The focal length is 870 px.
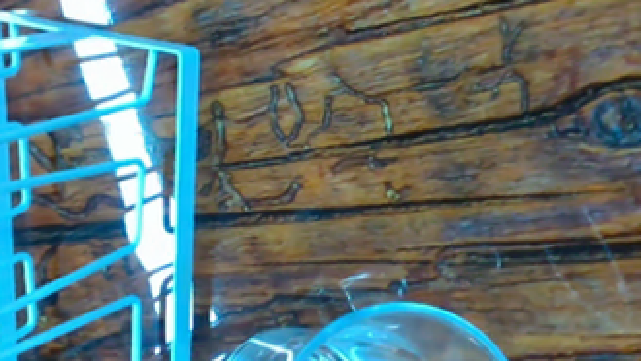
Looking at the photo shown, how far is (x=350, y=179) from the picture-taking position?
380mm

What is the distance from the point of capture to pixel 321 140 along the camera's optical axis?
38.2 cm

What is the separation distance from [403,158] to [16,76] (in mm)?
225

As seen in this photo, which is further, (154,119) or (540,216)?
(154,119)

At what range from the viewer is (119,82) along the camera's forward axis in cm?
43.0

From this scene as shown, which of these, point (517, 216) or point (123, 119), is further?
point (123, 119)

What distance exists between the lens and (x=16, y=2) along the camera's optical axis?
0.452m

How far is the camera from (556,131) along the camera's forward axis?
0.332 m

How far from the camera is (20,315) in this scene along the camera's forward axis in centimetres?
50.9

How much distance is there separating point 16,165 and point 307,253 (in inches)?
7.37

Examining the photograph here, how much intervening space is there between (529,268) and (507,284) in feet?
0.037

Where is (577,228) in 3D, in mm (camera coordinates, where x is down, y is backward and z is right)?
(18, -337, 97)

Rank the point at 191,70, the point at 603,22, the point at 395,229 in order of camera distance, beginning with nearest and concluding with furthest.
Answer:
the point at 603,22
the point at 395,229
the point at 191,70

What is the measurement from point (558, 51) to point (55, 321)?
32.1 cm

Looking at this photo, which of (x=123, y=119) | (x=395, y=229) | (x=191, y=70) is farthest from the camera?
(x=123, y=119)

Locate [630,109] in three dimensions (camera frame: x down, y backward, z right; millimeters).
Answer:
(-25, -318, 109)

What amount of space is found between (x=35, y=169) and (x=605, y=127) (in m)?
0.299

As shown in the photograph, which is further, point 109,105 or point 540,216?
point 109,105

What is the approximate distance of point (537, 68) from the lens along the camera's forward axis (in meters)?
0.331

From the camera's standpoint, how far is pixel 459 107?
1.143 ft

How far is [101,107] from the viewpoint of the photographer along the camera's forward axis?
1.308ft

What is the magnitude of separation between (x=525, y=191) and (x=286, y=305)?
130 mm

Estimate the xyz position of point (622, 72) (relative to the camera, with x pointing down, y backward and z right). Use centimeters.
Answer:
(-3.8, -31.6, 10.6)
